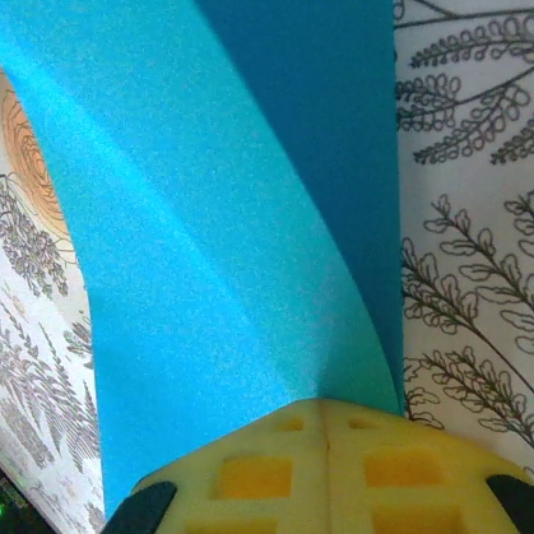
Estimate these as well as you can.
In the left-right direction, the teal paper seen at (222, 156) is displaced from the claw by 0.02m left.
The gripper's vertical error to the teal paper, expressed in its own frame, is 0.05m up.
